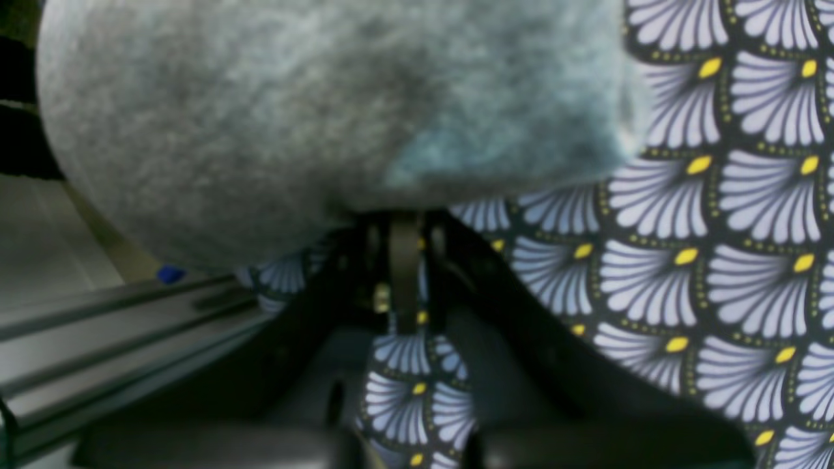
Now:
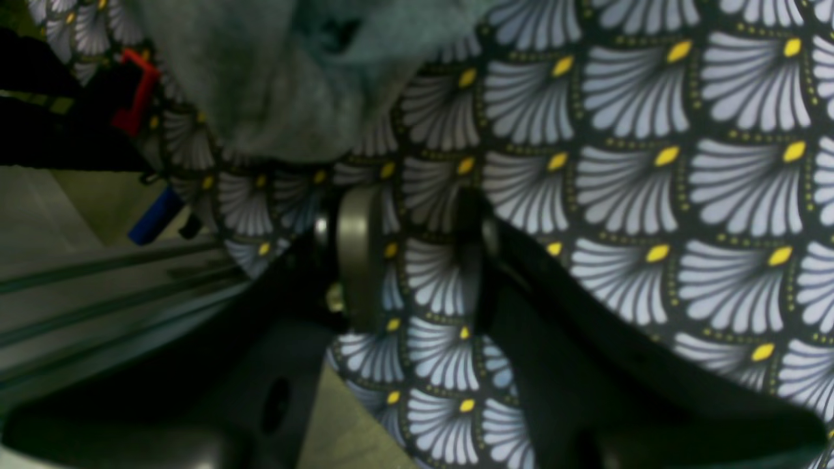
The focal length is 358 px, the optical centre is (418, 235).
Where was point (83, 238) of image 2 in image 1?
[88, 246]
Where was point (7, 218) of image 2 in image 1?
[15, 224]
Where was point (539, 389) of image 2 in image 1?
on the gripper
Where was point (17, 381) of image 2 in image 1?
[47, 422]
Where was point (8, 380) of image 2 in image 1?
[39, 421]
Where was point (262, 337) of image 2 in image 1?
on the gripper
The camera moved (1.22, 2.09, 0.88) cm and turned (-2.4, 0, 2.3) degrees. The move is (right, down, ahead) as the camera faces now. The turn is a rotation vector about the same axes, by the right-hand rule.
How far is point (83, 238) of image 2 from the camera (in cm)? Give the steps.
Same point in image 1: (88, 246)
Lens distortion: small
With the camera's turn undone = (88, 246) rotated by (2.4, 0, -2.3) degrees = (89, 244)
Disparity in x = 89 − 83 = 6 px, too small to triangulate
Depth by eye ≈ 106.5 cm
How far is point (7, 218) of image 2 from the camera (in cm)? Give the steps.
Same point in image 1: (15, 224)
Lens distortion: too large to triangulate
Depth by eye ≈ 96.9 cm
